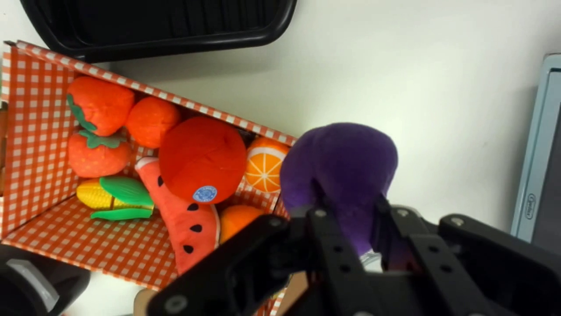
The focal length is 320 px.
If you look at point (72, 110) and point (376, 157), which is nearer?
point (376, 157)

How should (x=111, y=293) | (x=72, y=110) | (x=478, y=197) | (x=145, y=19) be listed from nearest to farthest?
(x=72, y=110) < (x=145, y=19) < (x=478, y=197) < (x=111, y=293)

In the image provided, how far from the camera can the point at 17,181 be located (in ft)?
0.930

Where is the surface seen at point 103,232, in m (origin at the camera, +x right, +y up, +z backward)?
(-0.184, -0.075, -0.330)

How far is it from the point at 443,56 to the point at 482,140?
0.331 ft

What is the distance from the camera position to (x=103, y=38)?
32.0 cm

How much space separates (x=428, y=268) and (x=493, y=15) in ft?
1.026

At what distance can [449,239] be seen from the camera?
0.117 meters

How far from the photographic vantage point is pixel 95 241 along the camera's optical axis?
32.1cm

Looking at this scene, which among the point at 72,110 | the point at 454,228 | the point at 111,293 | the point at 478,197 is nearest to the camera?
the point at 454,228

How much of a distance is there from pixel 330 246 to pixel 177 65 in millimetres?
289

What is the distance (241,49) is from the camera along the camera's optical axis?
32.3 centimetres

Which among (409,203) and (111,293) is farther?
(111,293)

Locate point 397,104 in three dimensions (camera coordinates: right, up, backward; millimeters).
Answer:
(119, 57, -334)

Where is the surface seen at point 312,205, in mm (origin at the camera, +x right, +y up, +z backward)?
(14, -21, -143)

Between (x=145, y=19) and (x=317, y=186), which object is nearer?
(x=317, y=186)

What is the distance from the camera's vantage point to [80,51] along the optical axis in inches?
11.93

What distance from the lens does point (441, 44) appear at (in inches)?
12.32

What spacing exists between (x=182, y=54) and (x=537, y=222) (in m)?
0.371

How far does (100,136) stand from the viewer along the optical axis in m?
0.311

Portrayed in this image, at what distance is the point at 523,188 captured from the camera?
1.045 feet

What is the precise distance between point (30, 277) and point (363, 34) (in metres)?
0.399

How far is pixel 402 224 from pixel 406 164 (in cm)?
25.4
